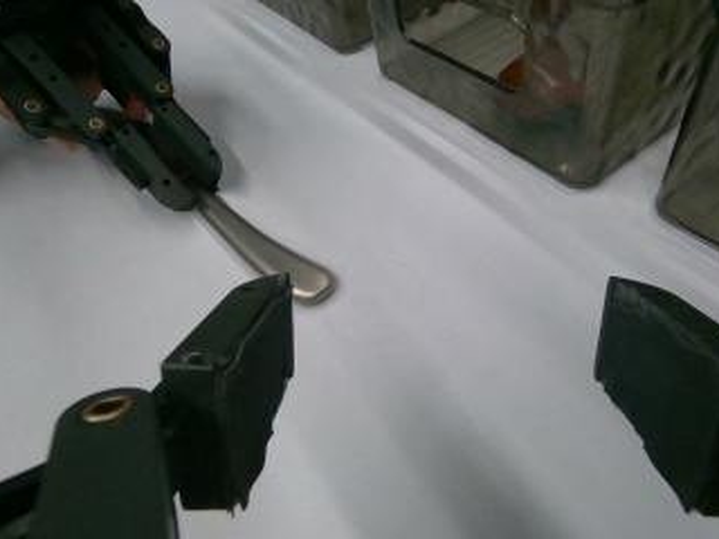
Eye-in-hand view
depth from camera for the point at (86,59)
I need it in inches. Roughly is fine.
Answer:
Roughly 10 inches.
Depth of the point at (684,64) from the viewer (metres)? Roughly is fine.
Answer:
Roughly 0.18 metres.
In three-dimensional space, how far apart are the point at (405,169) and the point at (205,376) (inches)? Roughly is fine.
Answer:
Roughly 7 inches.
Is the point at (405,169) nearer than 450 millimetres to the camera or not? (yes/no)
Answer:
Yes.
